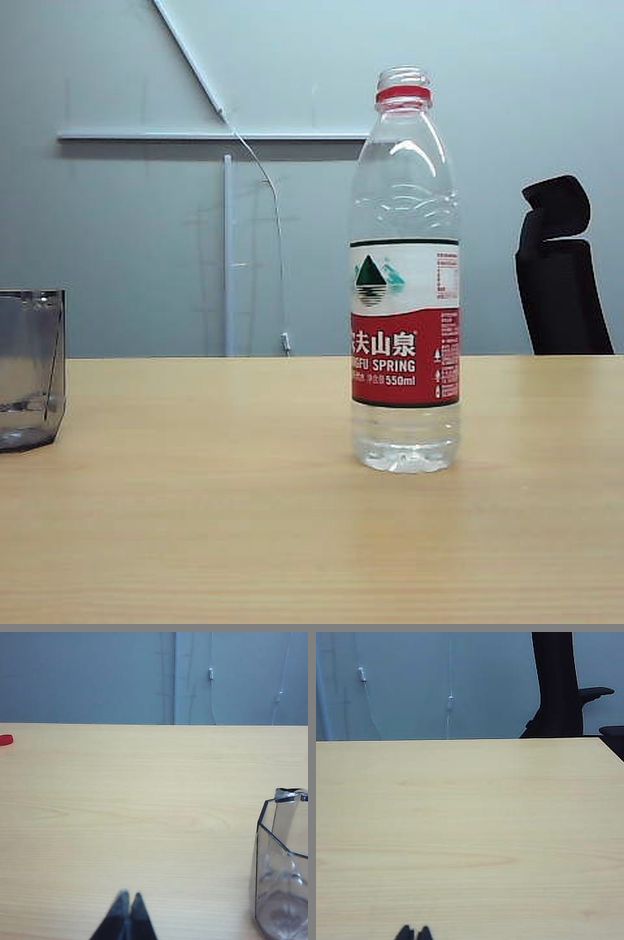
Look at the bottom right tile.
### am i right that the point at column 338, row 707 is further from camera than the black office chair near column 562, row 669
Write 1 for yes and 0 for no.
1

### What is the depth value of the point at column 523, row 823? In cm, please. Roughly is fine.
46 centimeters.

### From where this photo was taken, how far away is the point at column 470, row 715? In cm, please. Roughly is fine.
189 centimeters.

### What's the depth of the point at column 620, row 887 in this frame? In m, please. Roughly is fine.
0.36 meters.

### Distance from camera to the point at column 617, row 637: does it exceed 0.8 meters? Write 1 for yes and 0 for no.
1

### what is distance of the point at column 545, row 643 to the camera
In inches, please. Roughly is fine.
47 inches.

